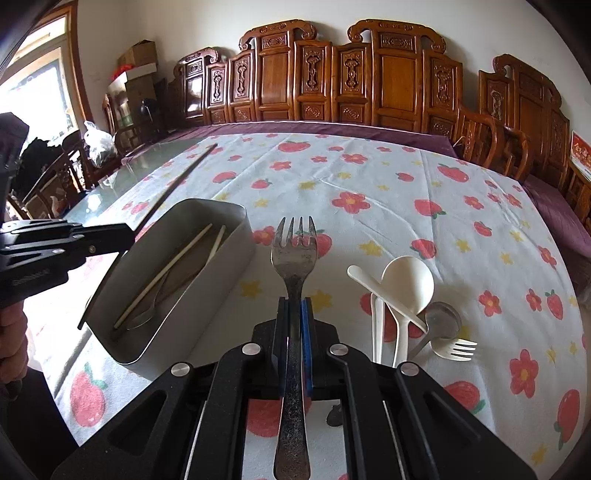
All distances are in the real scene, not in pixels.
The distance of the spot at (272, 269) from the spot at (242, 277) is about 3.4 centimeters.
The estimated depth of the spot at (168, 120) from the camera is 150.5 centimeters.
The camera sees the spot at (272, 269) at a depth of 25.0 centimeters.
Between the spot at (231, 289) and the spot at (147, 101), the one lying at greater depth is the spot at (147, 101).
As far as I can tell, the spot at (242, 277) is 24.6 centimeters from the camera.
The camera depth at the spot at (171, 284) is 24.4 centimeters.
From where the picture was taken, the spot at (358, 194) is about 34.1 centimeters away.
